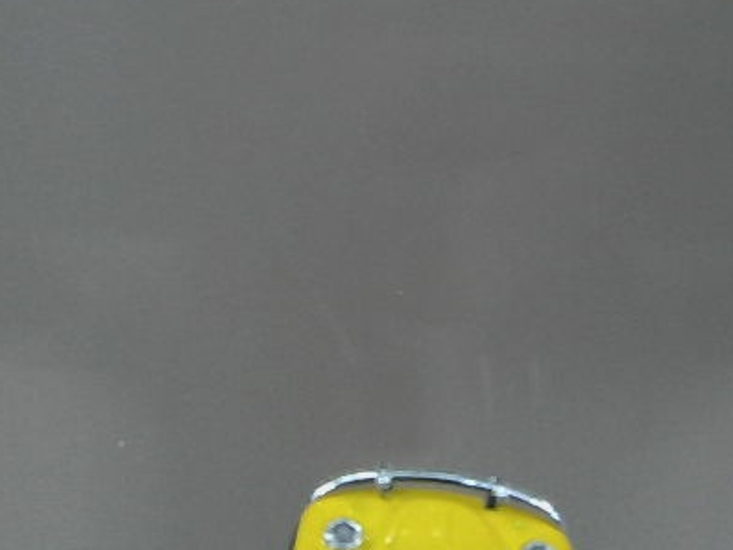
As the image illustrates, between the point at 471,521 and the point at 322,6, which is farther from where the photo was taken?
the point at 322,6

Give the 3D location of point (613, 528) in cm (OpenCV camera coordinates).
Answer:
(6.0, 6.1, 21.2)

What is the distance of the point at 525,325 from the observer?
0.211 m

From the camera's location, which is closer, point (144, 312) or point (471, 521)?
point (471, 521)

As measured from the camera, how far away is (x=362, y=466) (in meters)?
0.208

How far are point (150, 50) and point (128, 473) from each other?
10.2 centimetres

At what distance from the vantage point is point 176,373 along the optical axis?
0.206 metres

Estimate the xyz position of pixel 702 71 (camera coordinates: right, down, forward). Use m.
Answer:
(0.085, -0.051, 0.214)

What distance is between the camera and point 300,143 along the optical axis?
0.208 m

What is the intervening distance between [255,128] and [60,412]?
8.2cm

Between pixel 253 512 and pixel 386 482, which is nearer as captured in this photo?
pixel 386 482

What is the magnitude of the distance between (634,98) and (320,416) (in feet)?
0.362

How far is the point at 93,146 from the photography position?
0.205 meters

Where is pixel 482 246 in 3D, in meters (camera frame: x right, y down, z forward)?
(0.029, -0.007, 0.210)

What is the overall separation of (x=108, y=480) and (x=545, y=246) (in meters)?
0.119

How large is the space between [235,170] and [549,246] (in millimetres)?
79

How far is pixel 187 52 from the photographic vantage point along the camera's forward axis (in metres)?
0.207

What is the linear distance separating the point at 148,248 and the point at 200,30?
55 millimetres

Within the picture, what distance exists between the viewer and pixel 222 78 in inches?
8.16

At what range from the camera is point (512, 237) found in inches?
8.30

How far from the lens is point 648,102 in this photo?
0.699ft
